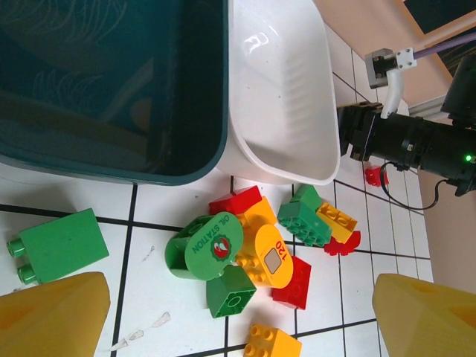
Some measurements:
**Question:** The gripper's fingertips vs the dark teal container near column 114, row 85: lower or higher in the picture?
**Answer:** In the picture, the gripper's fingertips appear lower than the dark teal container near column 114, row 85.

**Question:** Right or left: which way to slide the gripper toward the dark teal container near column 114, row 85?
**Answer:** For the dark teal container near column 114, row 85, it's left.

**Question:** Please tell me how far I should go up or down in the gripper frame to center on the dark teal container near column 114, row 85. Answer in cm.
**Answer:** In the gripper frame, the vertical correction needed to align with the dark teal container near column 114, row 85 is 3.6 centimetres up.

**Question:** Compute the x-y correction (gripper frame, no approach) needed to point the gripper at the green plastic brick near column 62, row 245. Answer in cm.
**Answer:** Move the gripper 10.0 centimetres left and 3.4 centimetres down.

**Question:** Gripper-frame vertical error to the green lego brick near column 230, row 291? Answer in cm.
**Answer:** The up/down offset of the green lego brick near column 230, row 291 from the tool axis, in gripper coordinates, is 11.2 centimetres down.

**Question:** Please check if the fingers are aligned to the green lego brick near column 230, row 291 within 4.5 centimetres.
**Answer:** No.

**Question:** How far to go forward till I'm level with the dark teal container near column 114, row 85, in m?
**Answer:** Still 0.176 metres.

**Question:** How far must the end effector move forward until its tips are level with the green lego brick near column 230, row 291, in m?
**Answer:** Looks like 0.102 metres.

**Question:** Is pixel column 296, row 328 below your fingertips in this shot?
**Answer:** Yes.

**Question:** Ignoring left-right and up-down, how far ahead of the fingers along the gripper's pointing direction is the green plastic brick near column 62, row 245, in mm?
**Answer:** Roughly 61 millimetres ahead of the tips.

